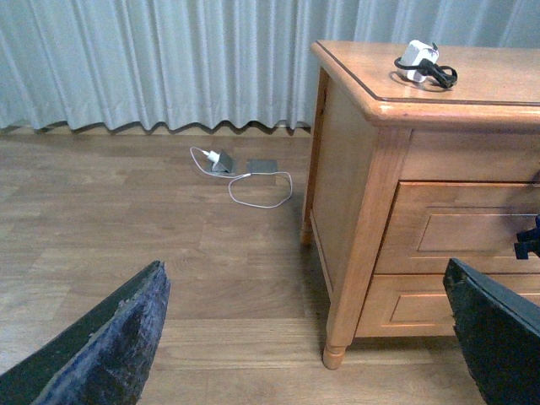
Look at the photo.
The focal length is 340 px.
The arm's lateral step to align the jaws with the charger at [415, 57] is 15.6 centimeters right.
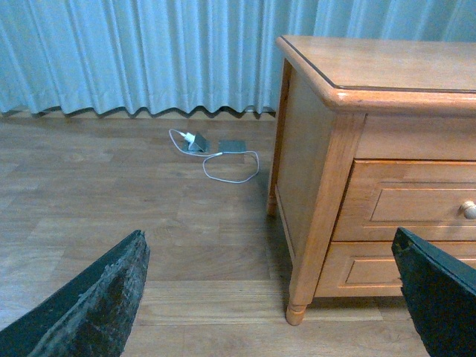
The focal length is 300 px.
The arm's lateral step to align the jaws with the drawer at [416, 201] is 25.3 centimeters right.
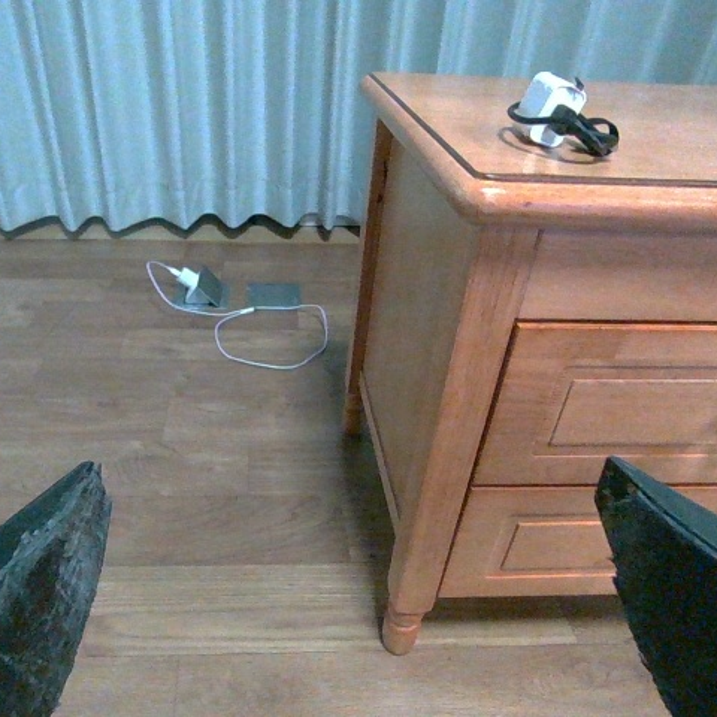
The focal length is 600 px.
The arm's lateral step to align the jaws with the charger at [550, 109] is 15.9 centimeters right.
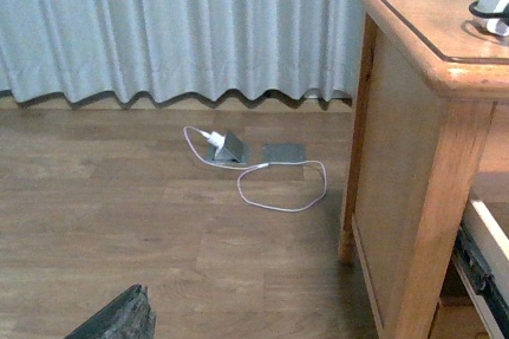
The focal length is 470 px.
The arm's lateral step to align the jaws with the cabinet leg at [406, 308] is 10.6 centimeters right.
